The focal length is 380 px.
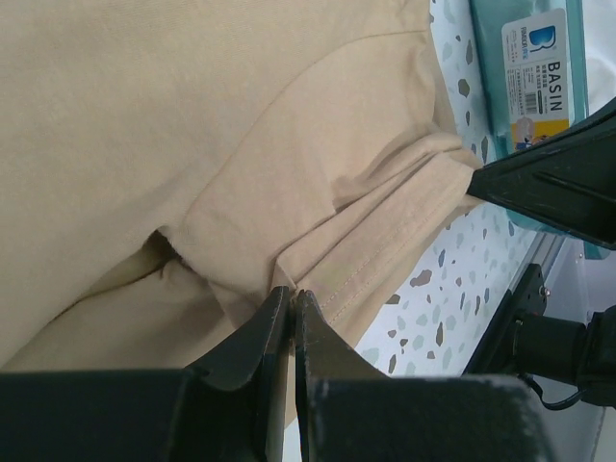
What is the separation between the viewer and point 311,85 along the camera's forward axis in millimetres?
188

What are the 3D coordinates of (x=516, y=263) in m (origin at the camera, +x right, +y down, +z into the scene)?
(0.235, 0.034, 0.434)

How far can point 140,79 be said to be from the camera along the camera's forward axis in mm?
133

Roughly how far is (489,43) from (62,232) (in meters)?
0.357

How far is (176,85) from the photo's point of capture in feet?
0.460

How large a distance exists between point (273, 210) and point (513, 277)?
367 millimetres

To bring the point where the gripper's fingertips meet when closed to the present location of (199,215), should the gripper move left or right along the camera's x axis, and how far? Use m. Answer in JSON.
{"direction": "left", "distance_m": 0.036}

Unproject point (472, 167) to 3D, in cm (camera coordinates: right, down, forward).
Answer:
(9.1, -3.8, 21.5)

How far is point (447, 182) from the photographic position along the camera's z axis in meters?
0.207

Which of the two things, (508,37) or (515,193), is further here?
(508,37)

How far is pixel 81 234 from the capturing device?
12.2 cm

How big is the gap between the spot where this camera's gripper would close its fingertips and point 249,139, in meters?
0.070

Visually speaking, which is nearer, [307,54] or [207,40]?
[207,40]

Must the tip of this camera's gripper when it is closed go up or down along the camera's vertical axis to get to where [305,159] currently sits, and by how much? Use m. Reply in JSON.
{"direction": "up", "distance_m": 0.060}

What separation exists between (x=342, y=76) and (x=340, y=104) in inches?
0.65

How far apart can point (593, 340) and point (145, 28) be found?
41.9cm

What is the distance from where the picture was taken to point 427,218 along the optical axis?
7.88 inches

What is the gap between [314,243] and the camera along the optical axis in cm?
17.0

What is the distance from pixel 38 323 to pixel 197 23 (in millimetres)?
121

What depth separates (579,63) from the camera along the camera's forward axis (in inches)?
11.70

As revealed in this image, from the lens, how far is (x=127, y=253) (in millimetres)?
131

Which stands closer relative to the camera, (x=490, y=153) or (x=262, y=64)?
(x=262, y=64)

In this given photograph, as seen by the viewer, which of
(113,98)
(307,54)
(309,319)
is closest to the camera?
(309,319)

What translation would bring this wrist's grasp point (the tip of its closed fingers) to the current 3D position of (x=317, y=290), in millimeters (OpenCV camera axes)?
(9, 0, 15)

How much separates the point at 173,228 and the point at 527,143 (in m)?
0.327

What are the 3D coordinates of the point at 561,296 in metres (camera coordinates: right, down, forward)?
(0.363, 0.092, 0.545)

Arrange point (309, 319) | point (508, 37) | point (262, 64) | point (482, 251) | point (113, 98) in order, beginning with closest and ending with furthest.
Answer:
point (309, 319), point (113, 98), point (262, 64), point (508, 37), point (482, 251)
